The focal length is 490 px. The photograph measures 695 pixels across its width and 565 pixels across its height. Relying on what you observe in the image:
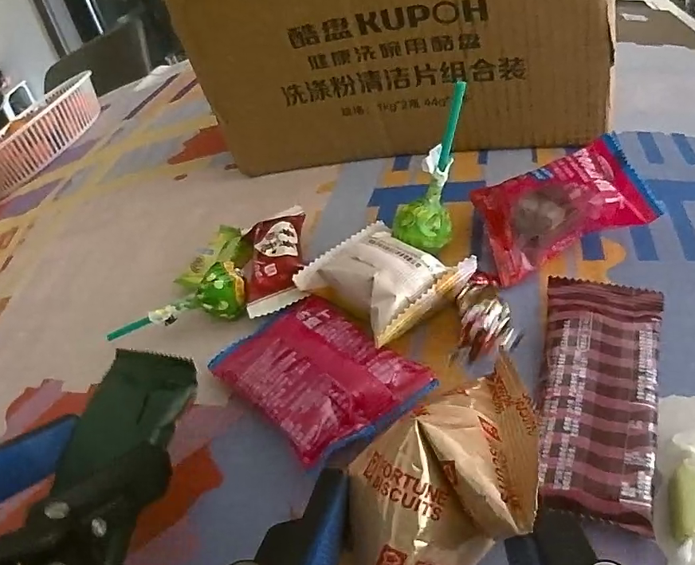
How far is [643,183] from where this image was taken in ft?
0.571

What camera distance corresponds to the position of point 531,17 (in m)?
0.201

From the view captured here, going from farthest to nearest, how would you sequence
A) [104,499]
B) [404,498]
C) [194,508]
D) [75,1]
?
[75,1] → [194,508] → [104,499] → [404,498]

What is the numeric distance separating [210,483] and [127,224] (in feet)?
0.798

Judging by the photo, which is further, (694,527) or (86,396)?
(86,396)

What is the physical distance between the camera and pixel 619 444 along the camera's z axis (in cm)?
12.5

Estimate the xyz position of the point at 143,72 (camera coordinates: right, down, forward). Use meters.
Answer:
(-0.404, -0.413, 0.835)

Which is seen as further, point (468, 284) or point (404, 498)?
point (468, 284)

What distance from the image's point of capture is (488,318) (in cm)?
16.2

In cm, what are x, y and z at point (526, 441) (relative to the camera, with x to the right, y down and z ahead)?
(3.8, 3.4, 9.5)

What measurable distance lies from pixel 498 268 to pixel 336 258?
0.066 metres

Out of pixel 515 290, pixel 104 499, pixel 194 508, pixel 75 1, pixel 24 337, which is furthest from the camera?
pixel 75 1

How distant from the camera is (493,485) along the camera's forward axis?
0.087 meters

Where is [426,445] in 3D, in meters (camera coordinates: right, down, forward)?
(0.015, 0.033, 0.093)

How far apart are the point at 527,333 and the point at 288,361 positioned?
0.293 feet

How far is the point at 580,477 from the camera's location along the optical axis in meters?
0.122

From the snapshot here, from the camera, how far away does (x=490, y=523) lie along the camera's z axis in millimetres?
82

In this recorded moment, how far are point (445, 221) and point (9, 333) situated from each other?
321 mm

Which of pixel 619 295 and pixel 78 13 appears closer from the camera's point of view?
pixel 619 295

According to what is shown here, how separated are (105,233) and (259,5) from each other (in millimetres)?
212

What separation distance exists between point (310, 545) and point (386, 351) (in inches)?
3.84

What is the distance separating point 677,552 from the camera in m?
0.101

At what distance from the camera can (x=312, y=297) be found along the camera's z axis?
213 millimetres
